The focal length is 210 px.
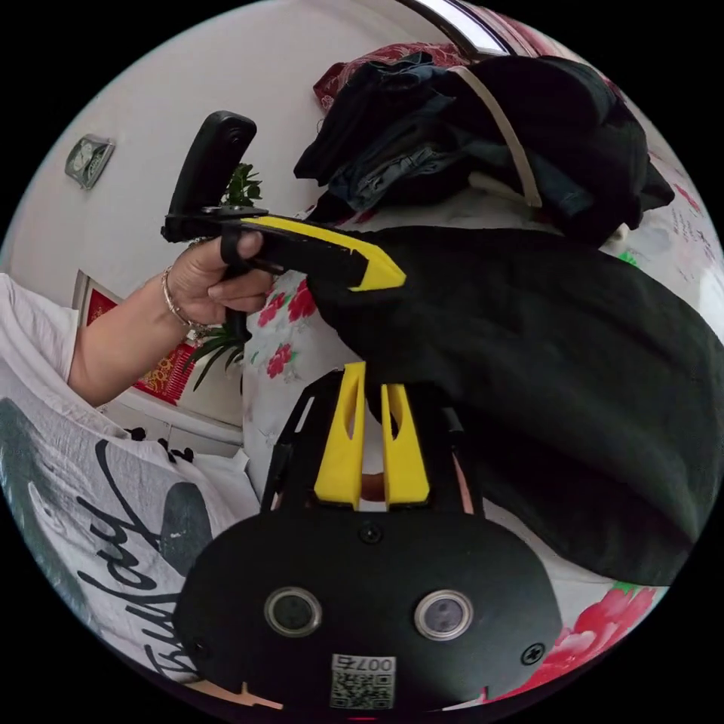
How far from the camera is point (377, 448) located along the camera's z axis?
218mm

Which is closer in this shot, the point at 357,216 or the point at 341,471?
the point at 341,471

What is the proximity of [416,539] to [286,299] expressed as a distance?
609 millimetres

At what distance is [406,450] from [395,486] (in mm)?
14

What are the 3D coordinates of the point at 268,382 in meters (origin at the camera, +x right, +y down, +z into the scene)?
(-0.200, 0.029, 0.415)

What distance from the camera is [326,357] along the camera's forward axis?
1.095 feet

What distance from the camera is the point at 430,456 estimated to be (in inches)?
2.69

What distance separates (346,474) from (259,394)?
1.364 ft

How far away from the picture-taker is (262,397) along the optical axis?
40.3 cm

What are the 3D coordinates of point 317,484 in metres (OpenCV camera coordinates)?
(-0.015, 0.037, 0.061)

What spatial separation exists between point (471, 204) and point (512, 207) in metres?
0.081

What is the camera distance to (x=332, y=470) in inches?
2.58

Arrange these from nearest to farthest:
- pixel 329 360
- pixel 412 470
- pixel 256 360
pixel 412 470 → pixel 329 360 → pixel 256 360

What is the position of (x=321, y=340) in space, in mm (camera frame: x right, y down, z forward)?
(-73, -49, 361)

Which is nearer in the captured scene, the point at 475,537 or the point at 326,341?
the point at 475,537

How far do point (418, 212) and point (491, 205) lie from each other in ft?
0.532

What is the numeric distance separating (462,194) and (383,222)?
196mm

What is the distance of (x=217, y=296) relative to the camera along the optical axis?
136 mm

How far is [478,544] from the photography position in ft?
0.125

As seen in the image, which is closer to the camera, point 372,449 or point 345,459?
point 345,459

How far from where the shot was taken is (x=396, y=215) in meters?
0.419

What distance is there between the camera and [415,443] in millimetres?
73

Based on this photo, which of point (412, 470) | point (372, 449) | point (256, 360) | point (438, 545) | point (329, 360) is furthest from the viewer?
point (256, 360)
